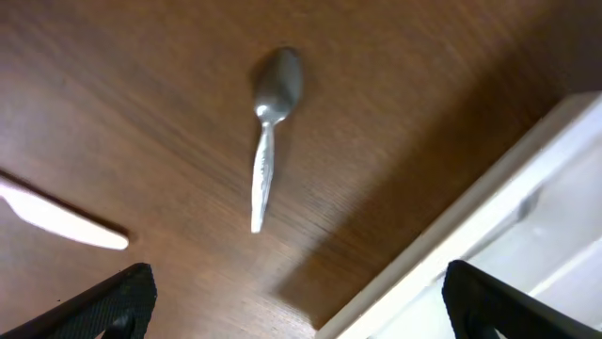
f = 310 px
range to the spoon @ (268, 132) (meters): 0.205
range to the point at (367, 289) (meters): 0.252
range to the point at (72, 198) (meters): 0.210
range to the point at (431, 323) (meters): 0.257
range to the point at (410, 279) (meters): 0.204
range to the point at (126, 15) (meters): 0.173
